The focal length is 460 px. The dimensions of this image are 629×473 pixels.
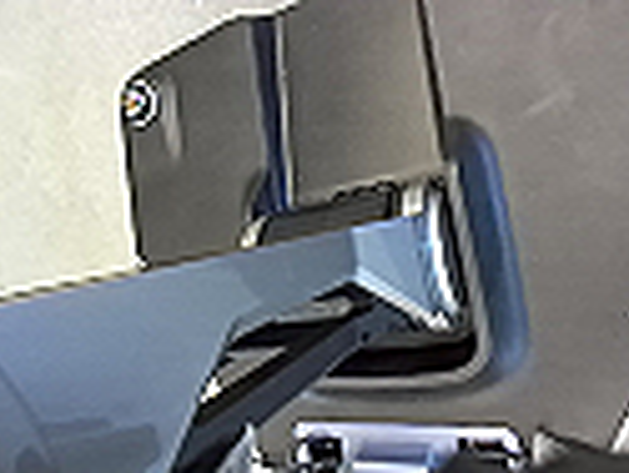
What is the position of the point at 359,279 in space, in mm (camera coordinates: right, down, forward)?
(27, 25, 265)

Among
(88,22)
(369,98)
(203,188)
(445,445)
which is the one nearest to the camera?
(445,445)

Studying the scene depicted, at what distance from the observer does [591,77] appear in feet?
1.13

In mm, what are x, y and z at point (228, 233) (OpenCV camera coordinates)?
(-98, -3, 526)

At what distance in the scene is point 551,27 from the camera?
35.6 cm

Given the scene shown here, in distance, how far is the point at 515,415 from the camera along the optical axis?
0.36 meters

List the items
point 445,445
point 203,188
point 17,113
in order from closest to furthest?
point 445,445 → point 203,188 → point 17,113

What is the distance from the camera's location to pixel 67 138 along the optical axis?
1.06m

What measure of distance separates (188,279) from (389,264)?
0.16 metres

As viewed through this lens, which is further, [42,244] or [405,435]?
[42,244]

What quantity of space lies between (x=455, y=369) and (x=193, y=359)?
10.38 inches

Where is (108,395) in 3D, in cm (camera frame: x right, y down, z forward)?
(-5.8, 4.5, 13.0)

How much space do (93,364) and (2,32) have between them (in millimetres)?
1306

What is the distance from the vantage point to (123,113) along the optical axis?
599 millimetres

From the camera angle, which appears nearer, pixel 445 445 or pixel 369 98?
pixel 445 445

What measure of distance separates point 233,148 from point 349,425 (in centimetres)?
32.3

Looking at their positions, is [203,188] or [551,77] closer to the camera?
[551,77]

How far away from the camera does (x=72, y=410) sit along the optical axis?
0.12 metres

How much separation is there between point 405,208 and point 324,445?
28.3 centimetres

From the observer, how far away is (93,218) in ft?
3.46

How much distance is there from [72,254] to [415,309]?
3.367 ft

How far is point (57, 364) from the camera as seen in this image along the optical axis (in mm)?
122

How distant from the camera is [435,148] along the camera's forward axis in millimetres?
422
